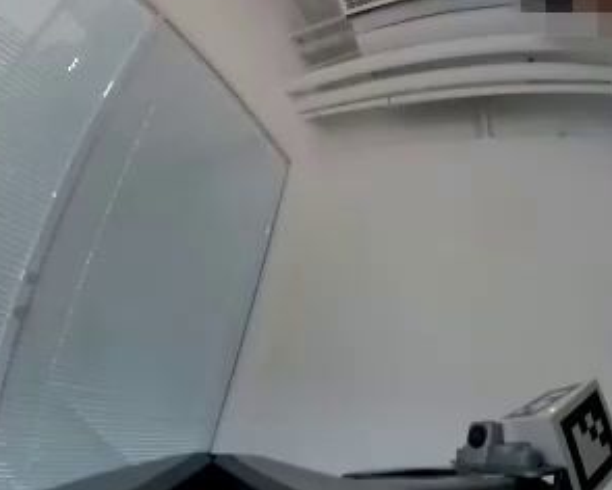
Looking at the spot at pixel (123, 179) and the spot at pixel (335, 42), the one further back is the spot at pixel (335, 42).
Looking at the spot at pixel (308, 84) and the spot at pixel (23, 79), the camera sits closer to the spot at pixel (23, 79).
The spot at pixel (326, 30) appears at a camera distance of 2.06 m.
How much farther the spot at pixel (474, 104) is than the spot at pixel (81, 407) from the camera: 1.23 m.
